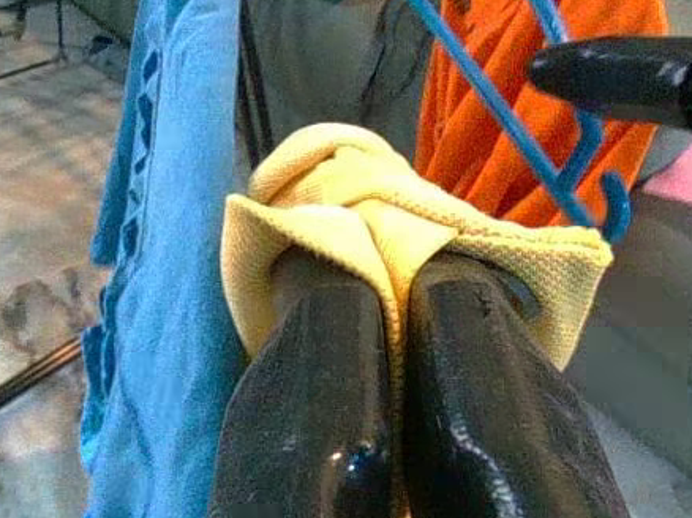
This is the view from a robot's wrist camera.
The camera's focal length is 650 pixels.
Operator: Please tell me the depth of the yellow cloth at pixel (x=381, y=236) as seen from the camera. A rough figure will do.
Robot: about 9 cm
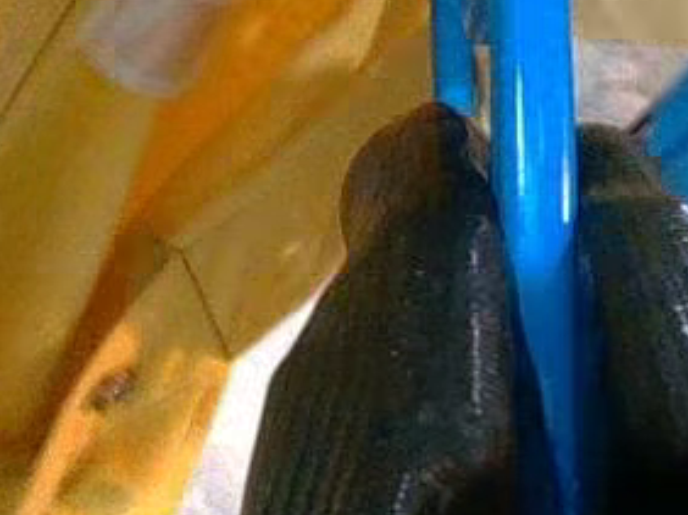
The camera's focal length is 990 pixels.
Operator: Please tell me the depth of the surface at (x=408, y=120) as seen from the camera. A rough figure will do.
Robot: about 10 cm
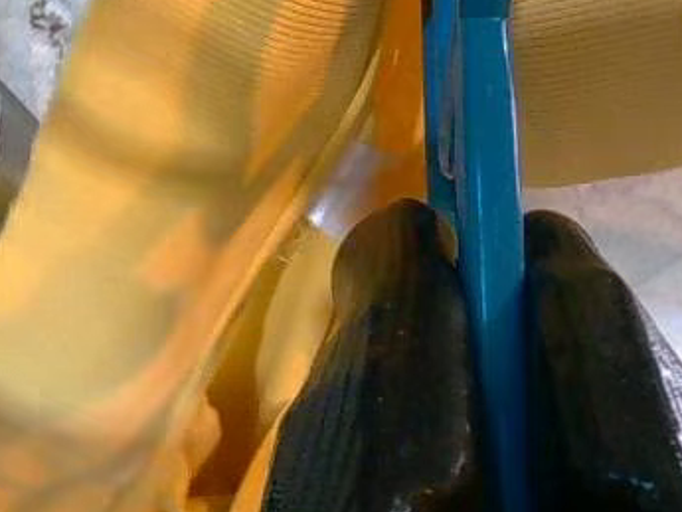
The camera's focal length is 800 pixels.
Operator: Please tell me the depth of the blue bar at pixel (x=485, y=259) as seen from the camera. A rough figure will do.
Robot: about 7 cm
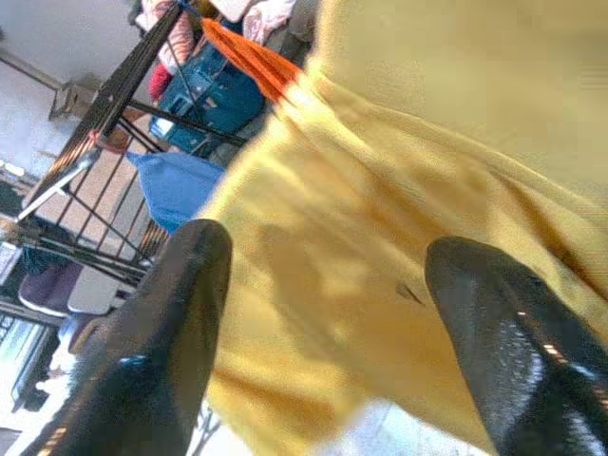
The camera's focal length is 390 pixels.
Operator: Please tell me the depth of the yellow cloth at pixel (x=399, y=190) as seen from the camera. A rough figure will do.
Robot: about 12 cm
